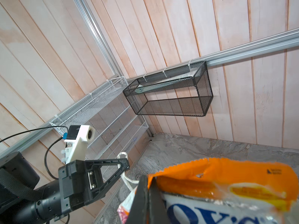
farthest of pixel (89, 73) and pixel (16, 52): Pixel (89, 73).
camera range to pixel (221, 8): 36 centimeters.
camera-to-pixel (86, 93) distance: 61 centimeters.
